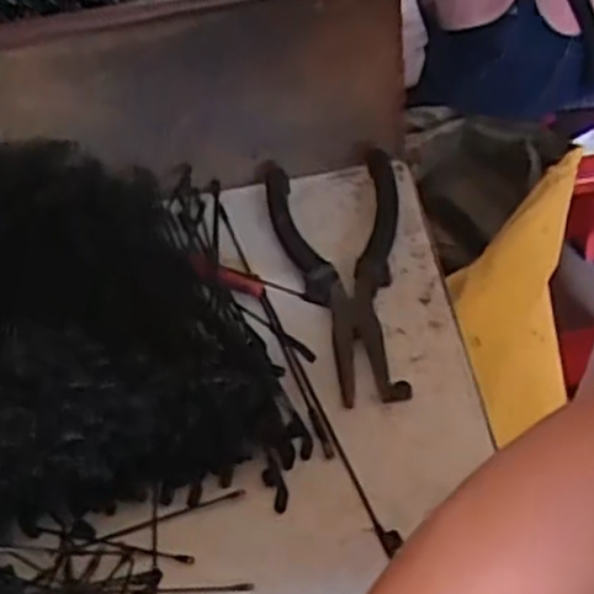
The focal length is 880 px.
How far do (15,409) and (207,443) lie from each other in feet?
0.275

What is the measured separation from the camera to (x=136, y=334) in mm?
427

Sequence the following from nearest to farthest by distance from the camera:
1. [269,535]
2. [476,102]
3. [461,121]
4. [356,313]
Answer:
[269,535]
[356,313]
[461,121]
[476,102]

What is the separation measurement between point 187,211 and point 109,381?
7.31 inches

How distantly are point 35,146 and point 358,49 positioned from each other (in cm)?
19.7

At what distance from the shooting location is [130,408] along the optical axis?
0.384 metres

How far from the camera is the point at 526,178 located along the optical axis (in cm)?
80.7

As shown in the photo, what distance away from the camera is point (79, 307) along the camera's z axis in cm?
43.7

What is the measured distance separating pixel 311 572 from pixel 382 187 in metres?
0.259

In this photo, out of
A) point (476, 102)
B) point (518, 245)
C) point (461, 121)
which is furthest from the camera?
point (476, 102)

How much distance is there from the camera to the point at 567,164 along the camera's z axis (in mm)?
732

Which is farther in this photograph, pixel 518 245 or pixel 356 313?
pixel 518 245

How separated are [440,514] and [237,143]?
321 millimetres

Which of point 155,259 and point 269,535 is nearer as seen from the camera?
point 269,535

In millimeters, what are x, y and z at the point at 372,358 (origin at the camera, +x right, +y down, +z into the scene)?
(39, 32, 451)

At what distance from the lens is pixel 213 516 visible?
39.8 centimetres

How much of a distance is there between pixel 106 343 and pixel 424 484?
0.161 m

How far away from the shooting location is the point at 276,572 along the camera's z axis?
375 mm

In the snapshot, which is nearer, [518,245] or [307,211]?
[307,211]

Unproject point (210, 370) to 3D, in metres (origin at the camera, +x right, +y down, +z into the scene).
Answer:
(-0.040, 0.034, 0.406)

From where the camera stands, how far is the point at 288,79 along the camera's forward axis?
541 millimetres

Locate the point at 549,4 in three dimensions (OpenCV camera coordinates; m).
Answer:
(0.254, -0.292, 0.909)

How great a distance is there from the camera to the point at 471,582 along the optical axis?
26.9cm
